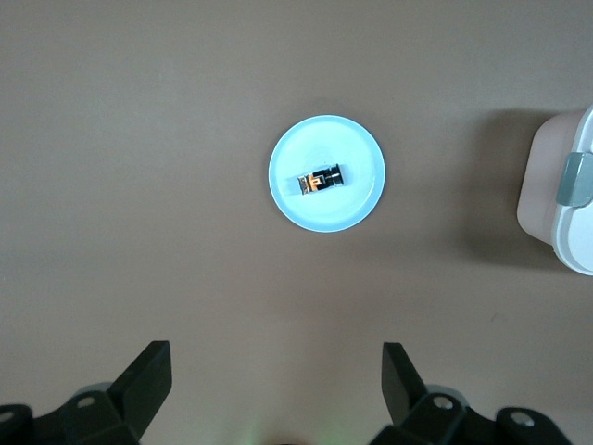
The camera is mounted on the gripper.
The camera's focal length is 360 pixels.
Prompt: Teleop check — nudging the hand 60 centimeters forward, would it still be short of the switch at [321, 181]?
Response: no

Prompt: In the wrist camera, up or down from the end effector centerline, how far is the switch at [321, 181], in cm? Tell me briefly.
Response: Roughly 9.7 centimeters up.

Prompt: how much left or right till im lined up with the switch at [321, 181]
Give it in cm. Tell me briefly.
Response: That's 4.4 centimeters right.

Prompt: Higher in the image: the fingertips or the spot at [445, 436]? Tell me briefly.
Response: The fingertips are higher in the image.

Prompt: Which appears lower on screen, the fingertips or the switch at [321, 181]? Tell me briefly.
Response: In the shot, the fingertips appear lower than the switch at [321, 181].

